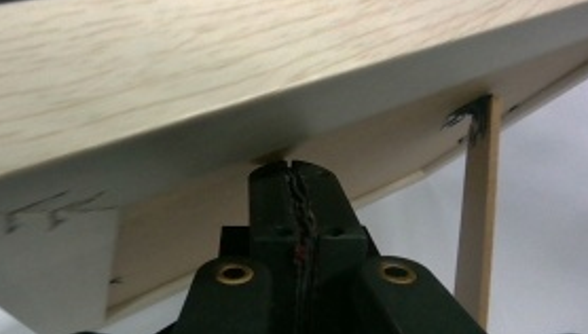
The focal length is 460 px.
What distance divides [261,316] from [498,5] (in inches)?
3.21

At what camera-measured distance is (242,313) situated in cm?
6.0

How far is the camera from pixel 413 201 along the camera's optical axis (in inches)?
12.13

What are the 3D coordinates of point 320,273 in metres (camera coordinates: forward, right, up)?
(0.077, 0.004, -0.018)

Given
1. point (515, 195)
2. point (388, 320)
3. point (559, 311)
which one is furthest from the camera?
point (515, 195)

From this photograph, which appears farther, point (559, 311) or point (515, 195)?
point (515, 195)

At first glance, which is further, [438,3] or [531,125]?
[531,125]

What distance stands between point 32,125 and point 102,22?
0.066ft

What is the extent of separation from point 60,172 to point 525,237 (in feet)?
0.992

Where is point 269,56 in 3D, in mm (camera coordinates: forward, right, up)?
(71, -4, 17)

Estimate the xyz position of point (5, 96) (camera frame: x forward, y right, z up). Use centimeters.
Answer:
(7.0, -4.6, 1.1)

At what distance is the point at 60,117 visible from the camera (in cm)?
7.0

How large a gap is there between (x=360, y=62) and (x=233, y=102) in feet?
0.077

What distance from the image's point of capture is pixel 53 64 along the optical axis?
0.239ft

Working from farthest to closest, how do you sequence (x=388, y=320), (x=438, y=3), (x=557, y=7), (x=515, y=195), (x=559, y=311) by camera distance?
1. (x=515, y=195)
2. (x=559, y=311)
3. (x=557, y=7)
4. (x=438, y=3)
5. (x=388, y=320)

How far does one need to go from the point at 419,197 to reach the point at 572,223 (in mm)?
104

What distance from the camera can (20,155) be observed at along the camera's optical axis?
6.7 cm

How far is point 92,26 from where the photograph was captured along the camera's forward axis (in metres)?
0.065

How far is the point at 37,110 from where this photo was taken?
7.0 centimetres

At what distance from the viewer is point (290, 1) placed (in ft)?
0.255

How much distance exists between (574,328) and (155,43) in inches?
11.22

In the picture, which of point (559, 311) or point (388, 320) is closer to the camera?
point (388, 320)

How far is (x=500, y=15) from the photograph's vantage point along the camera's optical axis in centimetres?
10.0
